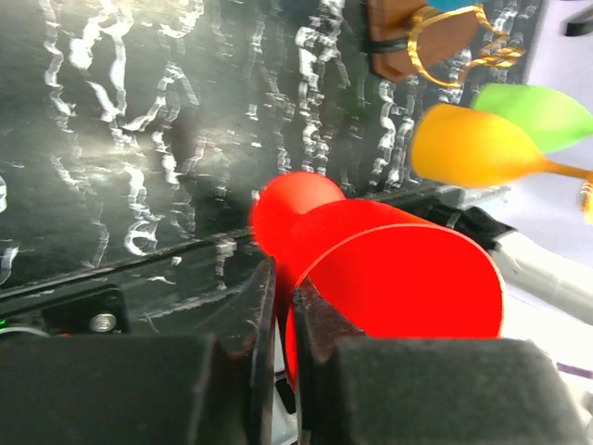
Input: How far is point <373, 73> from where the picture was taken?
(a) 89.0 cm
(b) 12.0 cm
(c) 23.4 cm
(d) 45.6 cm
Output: d
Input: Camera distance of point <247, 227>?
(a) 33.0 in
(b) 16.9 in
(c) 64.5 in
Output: b
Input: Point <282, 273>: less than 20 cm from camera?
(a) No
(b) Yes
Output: b
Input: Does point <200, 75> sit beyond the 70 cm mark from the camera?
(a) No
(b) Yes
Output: a
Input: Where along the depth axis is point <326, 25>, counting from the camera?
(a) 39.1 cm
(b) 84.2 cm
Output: a
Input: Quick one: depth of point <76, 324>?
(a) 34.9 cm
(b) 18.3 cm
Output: a
